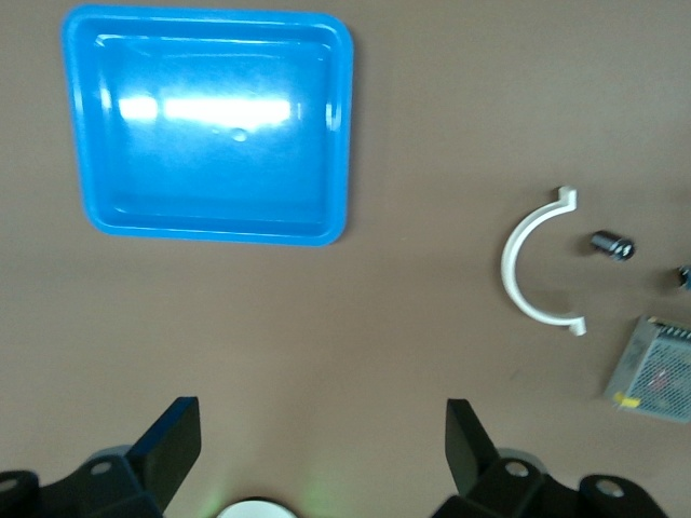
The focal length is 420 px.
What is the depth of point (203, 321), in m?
0.591
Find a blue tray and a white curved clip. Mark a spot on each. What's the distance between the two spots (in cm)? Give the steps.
Blue tray: at (212, 113), depth ≈ 51.3 cm
White curved clip: at (565, 205), depth ≈ 50.6 cm
Gap in the image plane ≈ 44.6 cm
Depth gap = 51.3 − 50.6 = 0.7 cm
Distance = √(gap in the image plane² + depth gap²) = √(44.6² + 0.7²) = 44.6 cm
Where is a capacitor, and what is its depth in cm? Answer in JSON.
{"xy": [618, 247], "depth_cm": 49.1}
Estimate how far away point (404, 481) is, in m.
0.658
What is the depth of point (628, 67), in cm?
48.2
